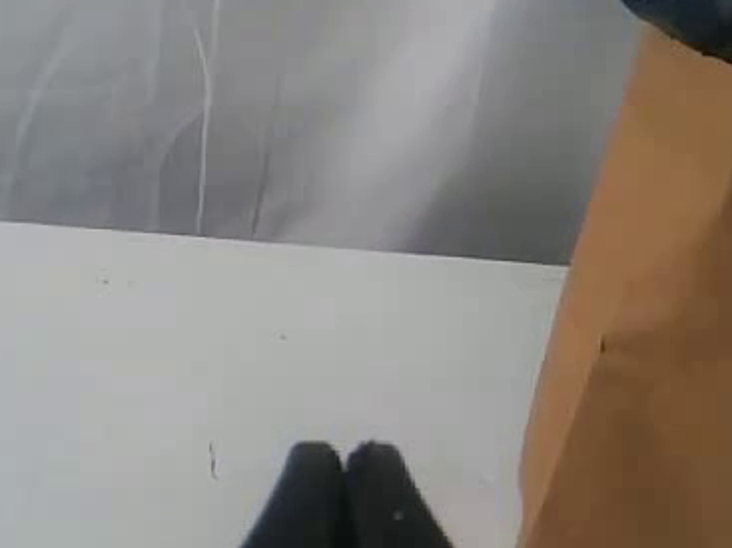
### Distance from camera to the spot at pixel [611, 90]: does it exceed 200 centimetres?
no

